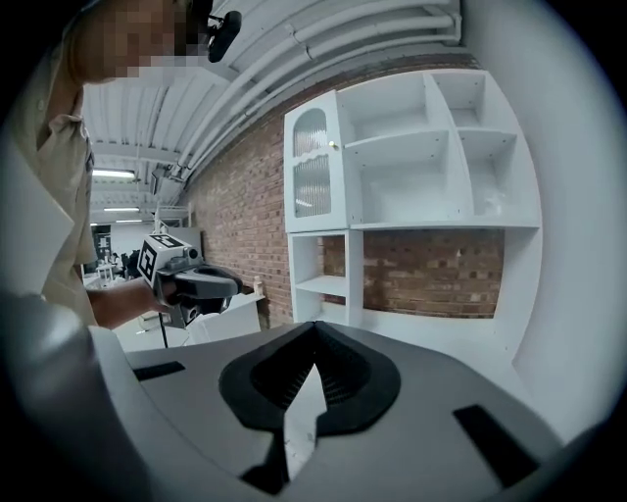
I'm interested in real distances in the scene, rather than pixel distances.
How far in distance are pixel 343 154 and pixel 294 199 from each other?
0.918ft

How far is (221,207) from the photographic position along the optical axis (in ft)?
5.441

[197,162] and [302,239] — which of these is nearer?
[302,239]

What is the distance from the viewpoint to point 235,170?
1.455 meters

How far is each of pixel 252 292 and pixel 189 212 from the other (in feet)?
7.796

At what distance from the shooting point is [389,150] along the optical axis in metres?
0.498

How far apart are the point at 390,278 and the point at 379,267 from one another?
0.088 m

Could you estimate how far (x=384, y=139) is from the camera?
430mm

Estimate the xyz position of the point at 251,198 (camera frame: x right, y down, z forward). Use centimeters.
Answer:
(-60.7, -49.1, 131.7)

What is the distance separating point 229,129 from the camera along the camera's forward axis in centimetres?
126.9

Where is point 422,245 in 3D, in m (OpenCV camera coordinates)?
(0.551, -0.019, 0.651)

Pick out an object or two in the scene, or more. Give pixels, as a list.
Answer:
- ribbed glass door [313, 168]

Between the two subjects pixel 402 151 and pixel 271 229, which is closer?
pixel 402 151

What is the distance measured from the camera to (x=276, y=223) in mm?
1159

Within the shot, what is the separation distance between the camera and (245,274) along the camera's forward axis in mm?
1465

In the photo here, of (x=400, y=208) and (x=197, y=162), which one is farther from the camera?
(x=197, y=162)

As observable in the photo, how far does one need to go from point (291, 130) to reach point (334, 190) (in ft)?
1.391

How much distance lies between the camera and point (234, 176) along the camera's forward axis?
146.7cm
